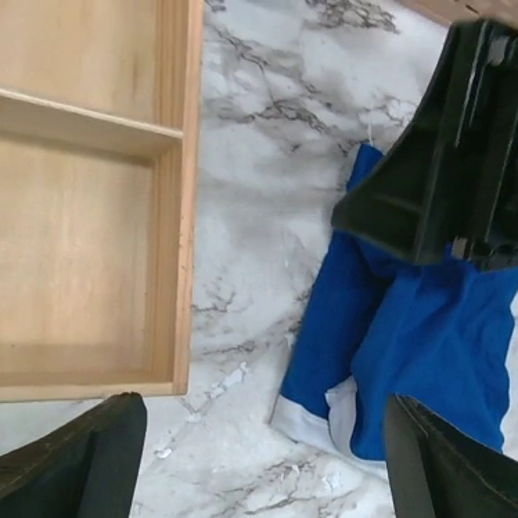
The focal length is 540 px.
(1) Does the blue cloth at pixel column 423, row 333 fall inside the right half of the frame?
Solution: yes
(2) If the image were rotated by two quarter turns, would the blue cloth at pixel column 423, row 333 sit on the left or right?
Solution: left
